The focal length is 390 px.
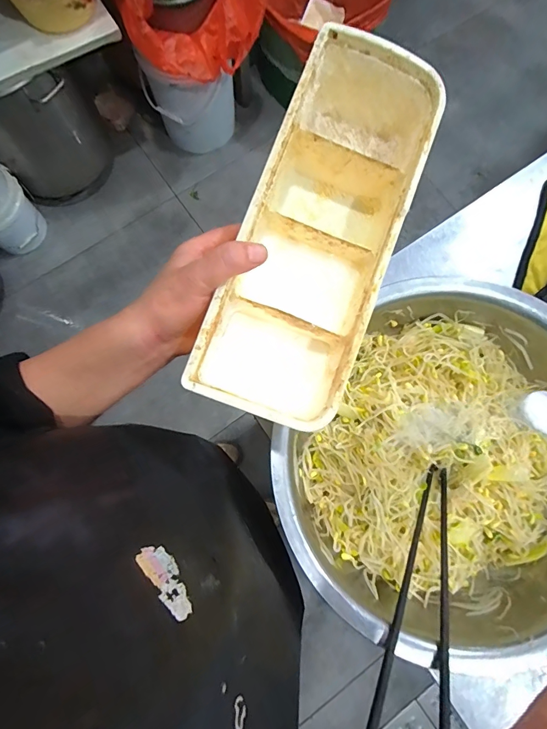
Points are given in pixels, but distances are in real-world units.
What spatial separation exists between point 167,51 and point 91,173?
50.6 cm

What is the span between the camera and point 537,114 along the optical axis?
1.38m

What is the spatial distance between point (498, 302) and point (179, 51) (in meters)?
1.11

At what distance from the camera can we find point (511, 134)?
4.540 feet

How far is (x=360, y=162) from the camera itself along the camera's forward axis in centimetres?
30.7

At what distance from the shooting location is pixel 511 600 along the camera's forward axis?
381 mm

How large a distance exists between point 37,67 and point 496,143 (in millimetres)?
1445

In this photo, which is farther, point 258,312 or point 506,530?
point 506,530

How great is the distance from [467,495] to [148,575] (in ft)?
1.14

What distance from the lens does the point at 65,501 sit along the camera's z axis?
8.25 inches

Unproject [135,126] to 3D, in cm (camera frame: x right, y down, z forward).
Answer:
(-50.0, -86.4, 140.4)

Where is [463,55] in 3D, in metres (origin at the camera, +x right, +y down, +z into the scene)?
(0.731, -1.189, 1.489)

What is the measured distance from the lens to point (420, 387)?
0.43 meters

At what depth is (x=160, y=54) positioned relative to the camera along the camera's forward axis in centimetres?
96.5

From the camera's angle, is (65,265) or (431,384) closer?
(431,384)

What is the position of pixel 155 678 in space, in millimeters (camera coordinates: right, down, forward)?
(-47, 125, 154)

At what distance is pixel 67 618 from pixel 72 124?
134.9 centimetres

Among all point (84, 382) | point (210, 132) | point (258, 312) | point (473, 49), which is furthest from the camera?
point (473, 49)

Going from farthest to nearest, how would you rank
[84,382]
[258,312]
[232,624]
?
1. [258,312]
2. [84,382]
3. [232,624]

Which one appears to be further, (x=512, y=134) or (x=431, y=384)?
(x=512, y=134)

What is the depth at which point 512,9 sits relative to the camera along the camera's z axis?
57.36 inches

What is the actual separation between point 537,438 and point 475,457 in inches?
2.74

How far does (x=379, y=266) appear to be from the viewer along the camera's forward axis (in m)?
0.28
